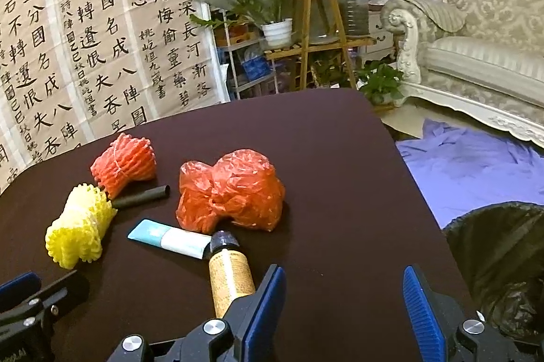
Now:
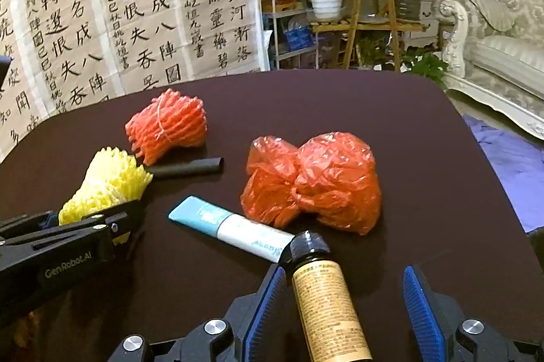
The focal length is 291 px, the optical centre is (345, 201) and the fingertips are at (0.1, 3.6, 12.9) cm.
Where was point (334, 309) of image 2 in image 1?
[235, 285]
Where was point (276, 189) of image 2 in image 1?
[200, 202]
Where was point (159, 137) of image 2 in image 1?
[117, 174]
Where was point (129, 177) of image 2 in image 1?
[102, 208]
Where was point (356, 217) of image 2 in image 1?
[258, 215]
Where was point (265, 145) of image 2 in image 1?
[188, 168]
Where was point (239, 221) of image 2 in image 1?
[178, 232]
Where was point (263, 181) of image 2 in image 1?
[191, 197]
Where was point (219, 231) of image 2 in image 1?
[161, 242]
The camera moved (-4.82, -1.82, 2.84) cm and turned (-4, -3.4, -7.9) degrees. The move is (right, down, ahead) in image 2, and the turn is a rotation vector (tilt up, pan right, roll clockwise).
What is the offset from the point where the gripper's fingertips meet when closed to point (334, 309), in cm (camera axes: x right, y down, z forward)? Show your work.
Same point in image 1: (235, 285)
Lens distortion: too large to triangulate
Depth by eye ≈ 11.0 cm
Right of the camera ≈ -0.5 cm
Down from the camera ≈ 4.3 cm
Offset = (right, down, depth) - fingertips = (-0.5, 4.3, 11.0) - (0.1, 3.6, 12.9) = (-0.6, 0.7, -1.9) cm
Between the fingers? yes
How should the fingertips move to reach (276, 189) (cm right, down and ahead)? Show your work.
Same point in image 1: (200, 202)
Lens distortion: too large to triangulate
Depth by eye ≈ 15.4 cm
Right of the camera ≈ -3.8 cm
Down from the camera ≈ -0.6 cm
Offset = (right, down, depth) - fingertips = (-3.8, -0.6, 15.4) - (0.1, 3.6, 12.9) = (-3.9, -4.2, 2.5) cm
Between the fingers? no
